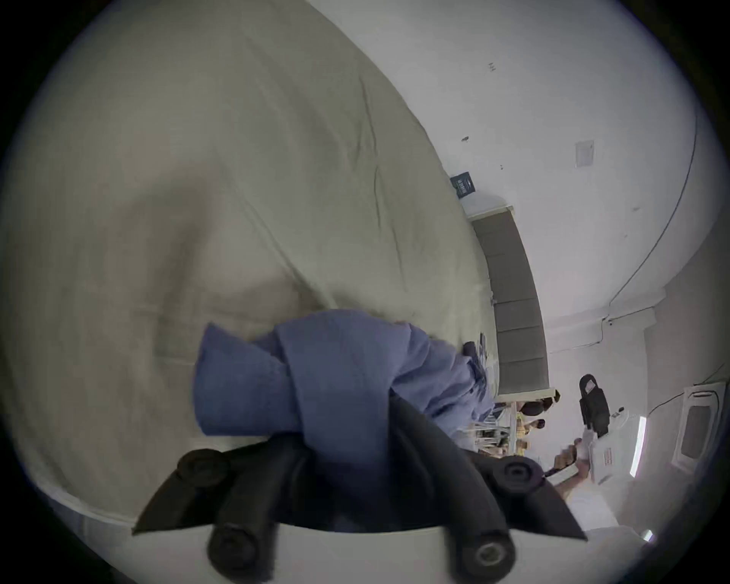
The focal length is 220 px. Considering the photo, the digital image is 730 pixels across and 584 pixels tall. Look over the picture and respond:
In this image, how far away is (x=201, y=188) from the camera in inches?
3.09

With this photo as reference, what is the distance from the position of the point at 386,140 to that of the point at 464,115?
0.882 metres

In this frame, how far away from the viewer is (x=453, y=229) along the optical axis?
596 mm

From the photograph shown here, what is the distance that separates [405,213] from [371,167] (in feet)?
0.282

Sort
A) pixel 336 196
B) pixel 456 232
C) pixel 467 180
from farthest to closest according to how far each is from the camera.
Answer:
pixel 467 180 → pixel 456 232 → pixel 336 196

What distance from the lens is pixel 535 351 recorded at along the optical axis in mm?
841

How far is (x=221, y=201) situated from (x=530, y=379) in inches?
48.93

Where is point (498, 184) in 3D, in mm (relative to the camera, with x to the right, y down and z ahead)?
(852, -698, 1098)

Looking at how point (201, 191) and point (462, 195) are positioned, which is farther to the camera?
point (462, 195)

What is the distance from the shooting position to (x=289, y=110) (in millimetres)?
131

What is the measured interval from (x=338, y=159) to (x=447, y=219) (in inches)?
18.53

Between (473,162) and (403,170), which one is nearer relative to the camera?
(403,170)

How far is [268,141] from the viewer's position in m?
0.114

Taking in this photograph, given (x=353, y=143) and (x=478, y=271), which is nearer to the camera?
(x=353, y=143)

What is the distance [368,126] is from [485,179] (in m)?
1.210

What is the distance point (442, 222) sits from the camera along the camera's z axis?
48.9 cm

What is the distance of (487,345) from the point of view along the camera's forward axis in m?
0.825

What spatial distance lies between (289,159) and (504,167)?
4.566 ft

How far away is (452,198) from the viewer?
0.808 meters

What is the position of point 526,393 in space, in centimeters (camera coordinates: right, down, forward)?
(79.4, 49.5, 79.6)

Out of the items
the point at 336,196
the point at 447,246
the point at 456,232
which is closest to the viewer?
the point at 336,196

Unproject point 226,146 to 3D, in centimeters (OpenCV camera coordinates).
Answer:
(-8.0, -8.5, 8.8)

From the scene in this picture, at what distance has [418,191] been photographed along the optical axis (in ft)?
1.240
